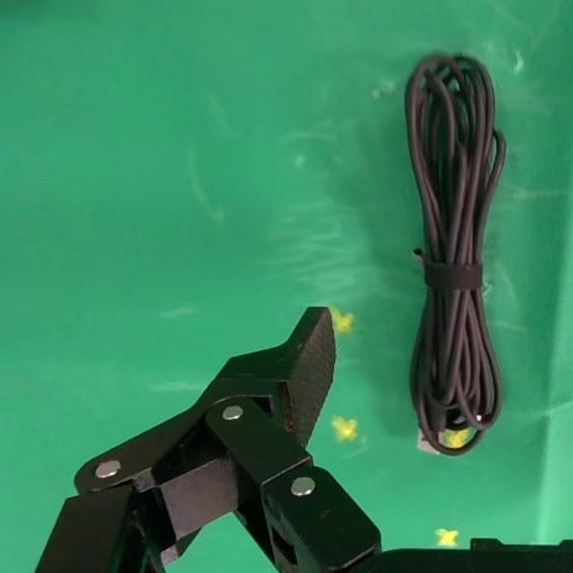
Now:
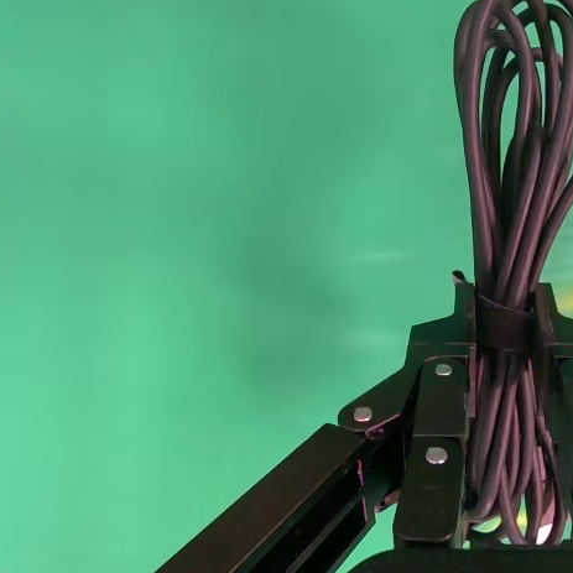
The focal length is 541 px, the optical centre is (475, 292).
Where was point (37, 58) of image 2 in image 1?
out of view
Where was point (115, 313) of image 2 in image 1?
out of view
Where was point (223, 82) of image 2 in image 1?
out of view
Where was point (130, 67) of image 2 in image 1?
out of view
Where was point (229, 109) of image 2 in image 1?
out of view
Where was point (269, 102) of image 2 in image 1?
out of view
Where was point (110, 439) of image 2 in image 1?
out of view
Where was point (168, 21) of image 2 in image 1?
out of view
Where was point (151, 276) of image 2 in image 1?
out of view
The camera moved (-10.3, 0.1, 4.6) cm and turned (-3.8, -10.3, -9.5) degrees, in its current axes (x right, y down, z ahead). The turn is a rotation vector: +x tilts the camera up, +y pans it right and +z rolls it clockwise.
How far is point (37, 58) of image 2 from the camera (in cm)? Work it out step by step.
Same point in image 1: out of view, so can't triangulate
Depth by eye ≈ 25.6 cm
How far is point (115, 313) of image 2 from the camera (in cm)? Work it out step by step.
Same point in image 1: out of view, so can't triangulate
Depth by eye ≈ 28.7 cm
